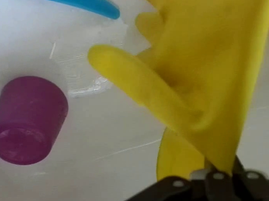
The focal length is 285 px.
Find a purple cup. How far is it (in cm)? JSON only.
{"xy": [28, 121], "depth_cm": 27.6}
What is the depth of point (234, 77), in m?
0.140
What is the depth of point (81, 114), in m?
0.365
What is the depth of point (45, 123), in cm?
29.1
